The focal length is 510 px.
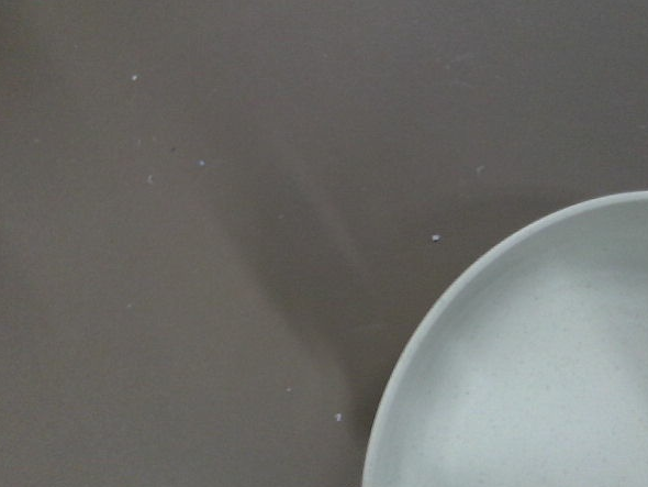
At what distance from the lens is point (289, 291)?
17.7cm

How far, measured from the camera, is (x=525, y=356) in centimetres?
17.9

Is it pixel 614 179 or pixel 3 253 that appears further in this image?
pixel 614 179

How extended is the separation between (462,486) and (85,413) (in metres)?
0.130

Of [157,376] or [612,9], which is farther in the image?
[612,9]

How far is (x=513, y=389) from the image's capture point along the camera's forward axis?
17.9 centimetres

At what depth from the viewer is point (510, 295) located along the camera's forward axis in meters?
0.177

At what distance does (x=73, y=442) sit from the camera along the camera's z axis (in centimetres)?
16.9

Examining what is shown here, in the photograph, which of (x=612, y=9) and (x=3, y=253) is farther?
(x=612, y=9)

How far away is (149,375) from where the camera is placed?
0.563 ft

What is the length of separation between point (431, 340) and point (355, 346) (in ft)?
0.086

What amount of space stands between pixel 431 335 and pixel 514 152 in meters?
0.074

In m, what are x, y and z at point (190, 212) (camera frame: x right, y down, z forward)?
(-0.045, -0.010, 0.174)

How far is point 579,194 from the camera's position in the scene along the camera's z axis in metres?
0.190

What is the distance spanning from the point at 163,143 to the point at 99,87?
0.028 meters

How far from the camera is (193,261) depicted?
6.85 inches

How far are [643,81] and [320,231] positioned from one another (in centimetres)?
13.6

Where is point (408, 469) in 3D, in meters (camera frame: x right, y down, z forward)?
(0.028, 0.077, 0.172)

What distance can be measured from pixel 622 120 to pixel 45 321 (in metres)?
0.218

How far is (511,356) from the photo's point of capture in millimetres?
178

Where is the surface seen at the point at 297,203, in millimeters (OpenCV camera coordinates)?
(-9, -14, 178)
